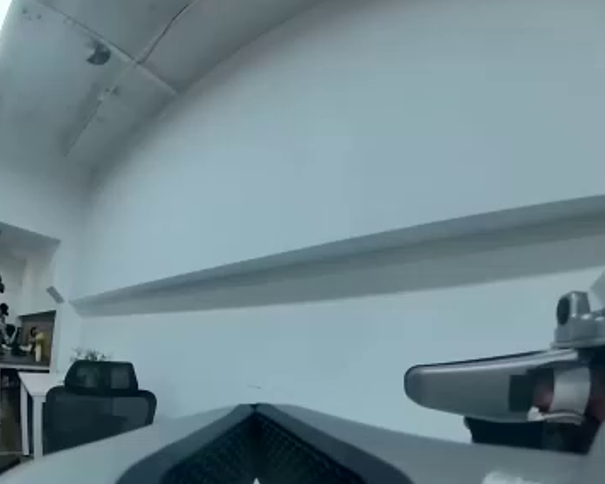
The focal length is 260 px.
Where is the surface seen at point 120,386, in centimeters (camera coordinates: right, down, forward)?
(-83.8, 67.0, 88.4)

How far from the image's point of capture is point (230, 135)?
4.346 feet

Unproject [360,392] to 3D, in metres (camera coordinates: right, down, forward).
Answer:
(0.213, 0.494, 0.781)

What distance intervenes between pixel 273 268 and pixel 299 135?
579mm

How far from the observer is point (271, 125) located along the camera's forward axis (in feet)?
3.928

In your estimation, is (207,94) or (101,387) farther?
(207,94)

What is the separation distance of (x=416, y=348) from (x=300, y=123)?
0.984m

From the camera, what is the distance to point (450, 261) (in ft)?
2.699

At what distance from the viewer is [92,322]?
175.6cm

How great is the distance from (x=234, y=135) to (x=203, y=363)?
1.193 meters

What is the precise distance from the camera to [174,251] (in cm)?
122.6

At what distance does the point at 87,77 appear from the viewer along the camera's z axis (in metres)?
1.577

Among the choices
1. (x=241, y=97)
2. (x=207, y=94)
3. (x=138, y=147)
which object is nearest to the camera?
(x=241, y=97)

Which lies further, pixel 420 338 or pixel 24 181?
pixel 24 181

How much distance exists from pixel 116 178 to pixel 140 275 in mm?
1350

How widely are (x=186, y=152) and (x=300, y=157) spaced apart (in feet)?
2.840

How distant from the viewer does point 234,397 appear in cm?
95.6

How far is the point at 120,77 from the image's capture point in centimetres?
158.1

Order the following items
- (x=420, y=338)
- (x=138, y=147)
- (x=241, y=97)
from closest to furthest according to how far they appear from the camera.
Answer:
(x=420, y=338) < (x=241, y=97) < (x=138, y=147)

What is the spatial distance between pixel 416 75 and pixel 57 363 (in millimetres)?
3481

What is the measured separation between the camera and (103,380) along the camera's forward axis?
0.852 m

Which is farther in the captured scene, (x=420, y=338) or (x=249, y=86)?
(x=249, y=86)

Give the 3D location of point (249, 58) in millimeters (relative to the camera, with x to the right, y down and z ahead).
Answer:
(-291, -1227, 1539)
